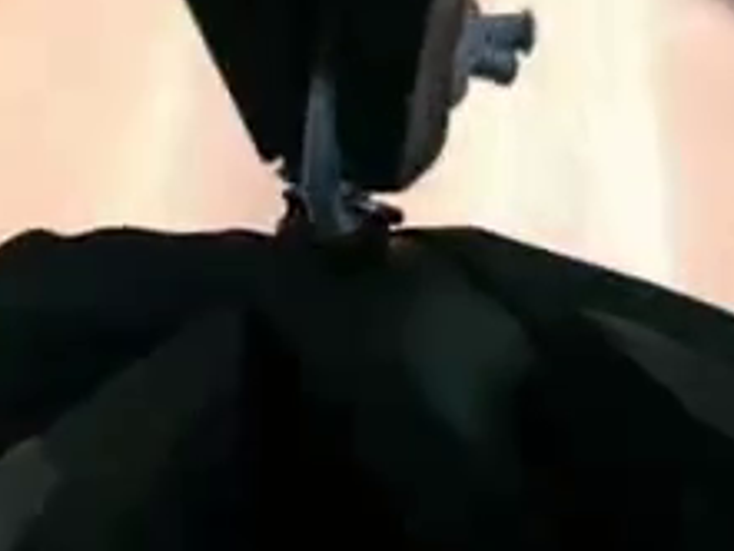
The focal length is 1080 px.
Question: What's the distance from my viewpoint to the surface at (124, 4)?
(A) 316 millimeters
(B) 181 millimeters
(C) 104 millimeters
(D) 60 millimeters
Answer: (A) 316 millimeters

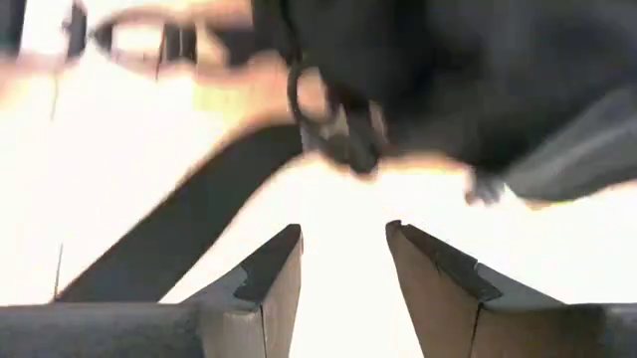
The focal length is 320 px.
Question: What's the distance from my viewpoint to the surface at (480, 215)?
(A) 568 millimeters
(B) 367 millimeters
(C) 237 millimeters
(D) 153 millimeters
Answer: (C) 237 millimeters

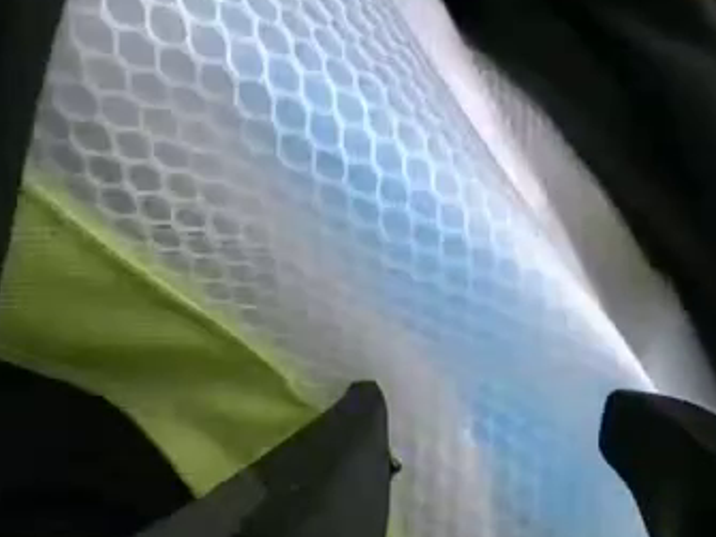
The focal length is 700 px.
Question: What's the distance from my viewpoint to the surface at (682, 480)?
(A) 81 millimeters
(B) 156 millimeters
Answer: (A) 81 millimeters

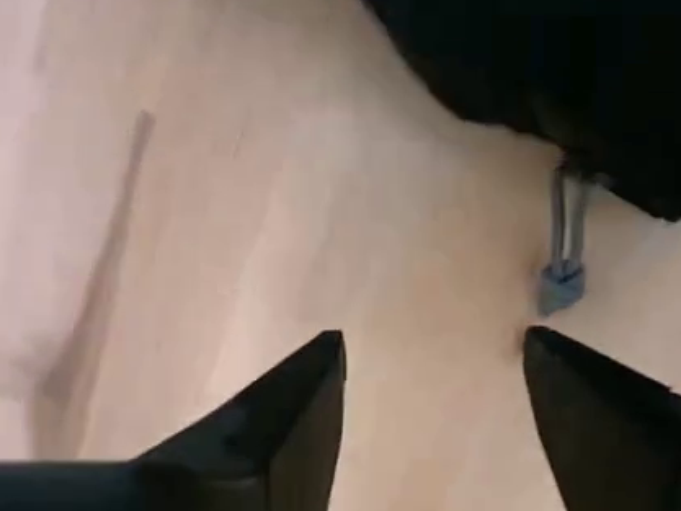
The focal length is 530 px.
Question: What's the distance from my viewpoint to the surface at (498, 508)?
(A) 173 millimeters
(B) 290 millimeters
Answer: (A) 173 millimeters

